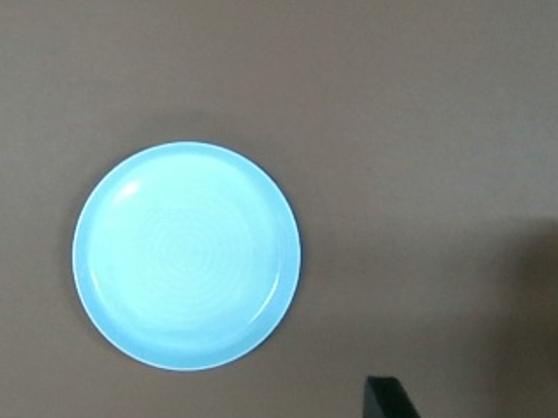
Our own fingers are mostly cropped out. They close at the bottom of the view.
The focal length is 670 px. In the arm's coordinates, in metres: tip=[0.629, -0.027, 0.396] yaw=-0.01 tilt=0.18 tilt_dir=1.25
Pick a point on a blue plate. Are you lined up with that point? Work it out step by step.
Blue plate: at (185, 254)
Spot straight below the gripper: (170, 277)
Offset right in the picture: about 0.013 m
Offset up in the picture: about 0.019 m
Picture right, in the arm's axes = (cos(yaw), sin(yaw)) = (cos(-0.01), sin(-0.01)) = (1.000, -0.010)
Picture up, in the arm's axes = (-sin(yaw), cos(yaw)) = (0.010, 1.000)
Move = offset right * picture right + offset up * picture up = 0.013 * (1.000, -0.010) + 0.019 * (0.010, 1.000) = (0.013, 0.019) m
Goal = tip + move = (0.629, -0.027) + (0.013, 0.019) = (0.642, -0.008) m
Length of the move = sqrt(0.013^2 + 0.019^2) = 0.023 m
Lined up (within 0.02 m)? 0.023 >= 0.02, so no
